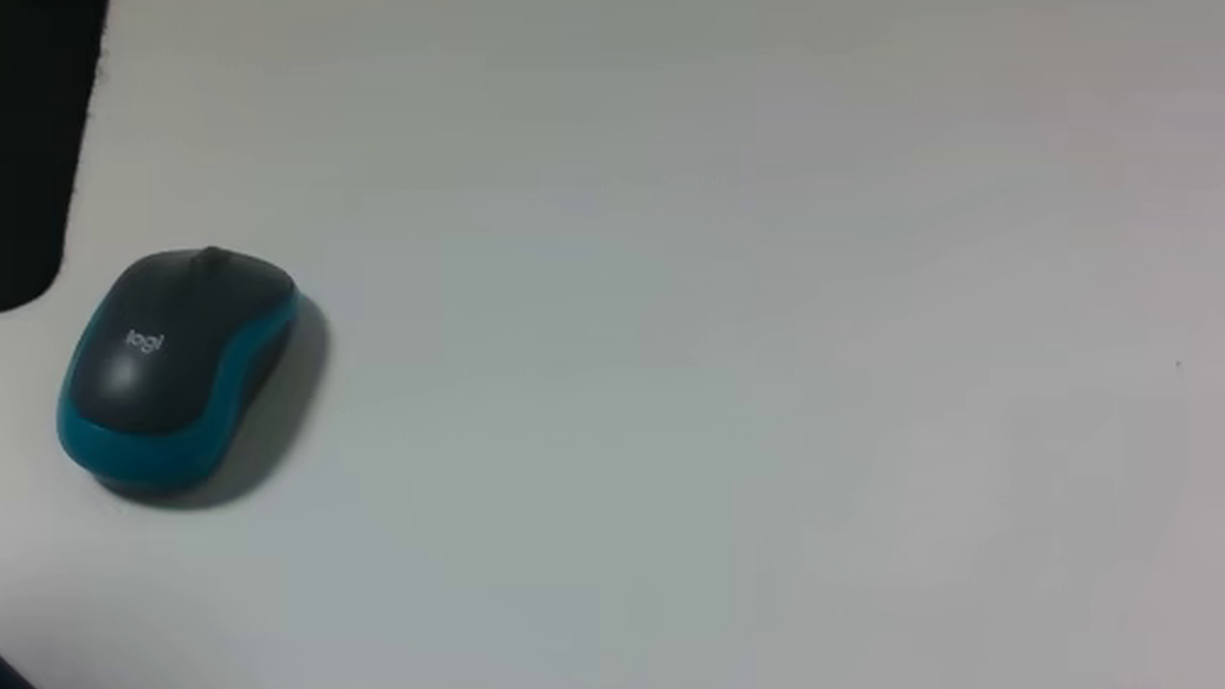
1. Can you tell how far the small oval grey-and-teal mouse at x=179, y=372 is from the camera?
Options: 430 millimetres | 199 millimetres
430 millimetres
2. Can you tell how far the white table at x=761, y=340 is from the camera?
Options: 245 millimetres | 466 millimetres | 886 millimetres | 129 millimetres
466 millimetres
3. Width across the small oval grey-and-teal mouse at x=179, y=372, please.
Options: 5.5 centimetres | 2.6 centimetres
5.5 centimetres
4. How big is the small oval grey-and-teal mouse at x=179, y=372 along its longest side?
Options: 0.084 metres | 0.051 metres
0.084 metres
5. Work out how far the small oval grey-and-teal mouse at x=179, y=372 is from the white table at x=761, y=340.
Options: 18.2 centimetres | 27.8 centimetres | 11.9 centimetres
18.2 centimetres
